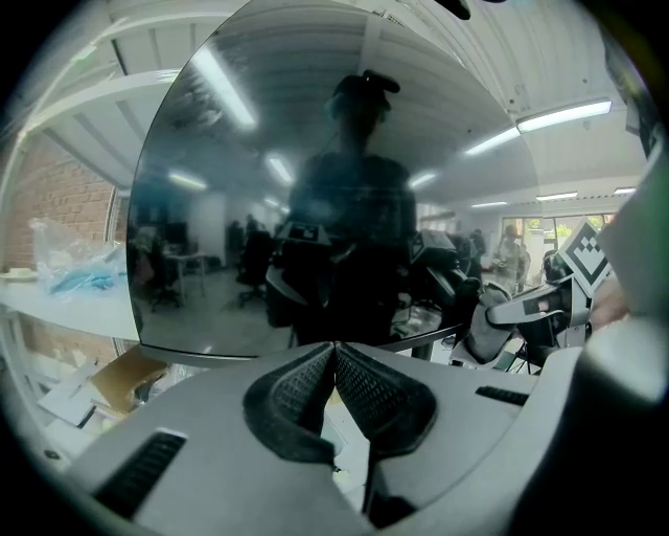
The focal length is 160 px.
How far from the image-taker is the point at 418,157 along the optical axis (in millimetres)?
172

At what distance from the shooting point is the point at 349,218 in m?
0.16

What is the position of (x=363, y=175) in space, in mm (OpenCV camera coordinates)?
(32, -92, 155)

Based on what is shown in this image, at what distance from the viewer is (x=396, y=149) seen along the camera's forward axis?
16.1 centimetres

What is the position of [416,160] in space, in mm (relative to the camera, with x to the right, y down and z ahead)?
(108, -131, 171)

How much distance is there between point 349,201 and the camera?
155 millimetres

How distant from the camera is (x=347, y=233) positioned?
0.514 feet

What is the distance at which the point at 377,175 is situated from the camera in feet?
0.52

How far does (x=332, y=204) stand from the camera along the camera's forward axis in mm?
152

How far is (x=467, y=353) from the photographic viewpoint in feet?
0.62

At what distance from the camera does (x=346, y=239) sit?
15.6 centimetres
